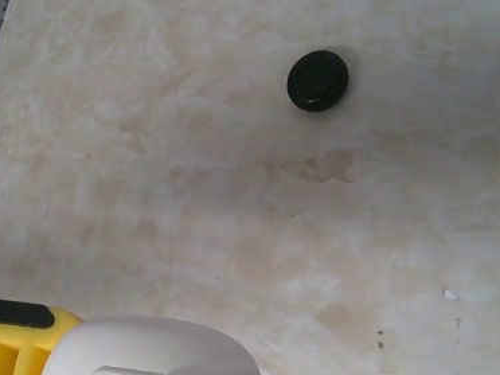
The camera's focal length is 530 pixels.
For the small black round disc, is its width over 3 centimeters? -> yes
